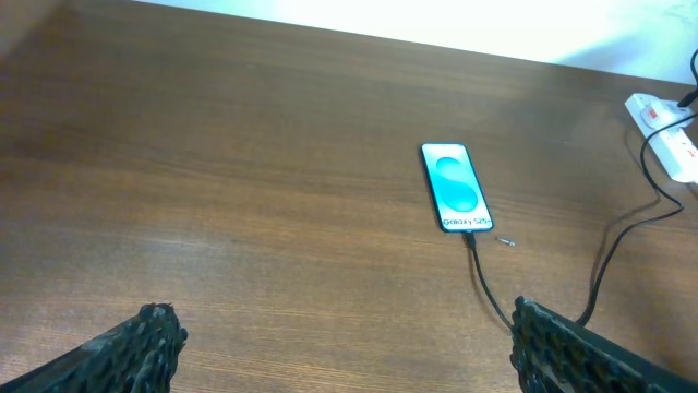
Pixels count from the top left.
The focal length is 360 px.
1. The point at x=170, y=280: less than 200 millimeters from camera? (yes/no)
no
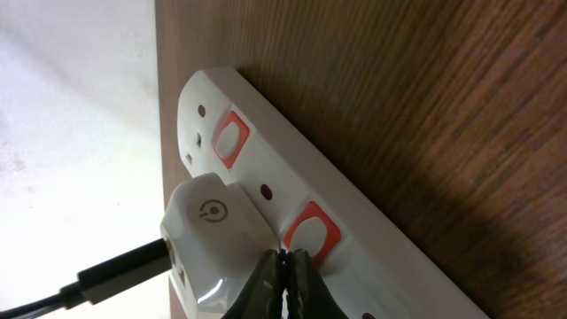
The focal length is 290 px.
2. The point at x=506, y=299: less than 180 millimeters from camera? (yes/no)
yes
